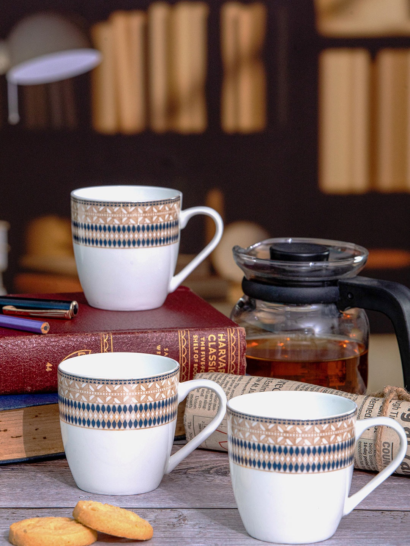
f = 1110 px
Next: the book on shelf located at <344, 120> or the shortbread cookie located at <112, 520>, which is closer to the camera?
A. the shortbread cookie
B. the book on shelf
A
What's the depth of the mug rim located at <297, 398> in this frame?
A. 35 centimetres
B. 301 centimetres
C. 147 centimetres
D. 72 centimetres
D
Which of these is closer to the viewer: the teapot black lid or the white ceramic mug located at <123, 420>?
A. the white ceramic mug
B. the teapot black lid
A
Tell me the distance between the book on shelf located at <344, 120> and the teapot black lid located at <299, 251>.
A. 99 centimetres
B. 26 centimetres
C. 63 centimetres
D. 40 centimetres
C
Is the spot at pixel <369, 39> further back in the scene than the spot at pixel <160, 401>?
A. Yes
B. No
A
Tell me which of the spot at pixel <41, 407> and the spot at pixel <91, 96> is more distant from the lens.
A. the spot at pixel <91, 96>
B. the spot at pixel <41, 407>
A
